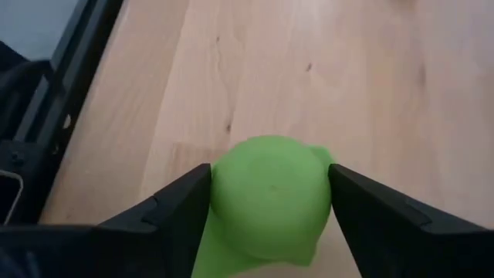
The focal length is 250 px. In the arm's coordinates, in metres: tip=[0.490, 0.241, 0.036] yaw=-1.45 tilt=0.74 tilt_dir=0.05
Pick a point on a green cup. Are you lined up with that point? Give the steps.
Green cup: pixel (269, 195)
Where the gripper would land, going straight down: (269, 180)
Gap right in the picture ~ -0.003 m
Gap up in the picture ~ -0.009 m
Picture right, in the arm's axes = (cos(yaw), sin(yaw)) = (cos(-1.45), sin(-1.45)) = (0.121, -0.993)
Picture up, in the arm's axes = (-sin(yaw), cos(yaw)) = (0.993, 0.121)
Move = gap right * picture right + gap up * picture up = -0.003 * (0.121, -0.993) + (-0.009) * (0.993, 0.121) = (-0.009, 0.002) m
New position = tip + move = (0.490, 0.241) + (-0.009, 0.002) = (0.481, 0.243) m
Length of the move = sqrt((-0.009)**2 + 0.002**2) = 0.009 m
Lined up (within 0.02 m)? 0.009 < 0.02, so yes
